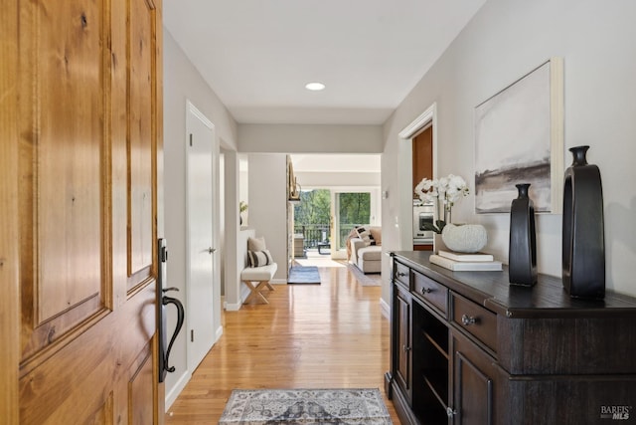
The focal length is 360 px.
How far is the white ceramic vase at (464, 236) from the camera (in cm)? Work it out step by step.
Endpoints: (441, 237), (487, 239)
True span ~ 22.0 cm
Span in the image = sqrt((487 - 441)**2 + (239 - 237)**2) = 46 px
Depth = focal length * true span / span in the image = 360 * 22.0 / 46 = 172.2 cm
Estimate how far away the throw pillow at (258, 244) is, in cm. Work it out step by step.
Endpoints: (247, 244), (266, 244)
True span ~ 28.4 cm
Span in the image = 266 - 247 = 19 px
Depth = focal length * true span / span in the image = 360 * 28.4 / 19 = 538.1 cm
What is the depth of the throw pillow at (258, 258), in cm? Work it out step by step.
Endpoints: (247, 260), (272, 259)
True span ~ 37.9 cm
Span in the image = sqrt((272 - 247)**2 + (260 - 259)**2) = 25 px
Depth = focal length * true span / span in the image = 360 * 37.9 / 25 = 545.8 cm
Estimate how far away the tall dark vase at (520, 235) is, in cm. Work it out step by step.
Endpoints: (522, 183), (522, 286)
True span ~ 35.9 cm
Span in the image = 286 - 183 = 103 px
Depth = focal length * true span / span in the image = 360 * 35.9 / 103 = 125.5 cm
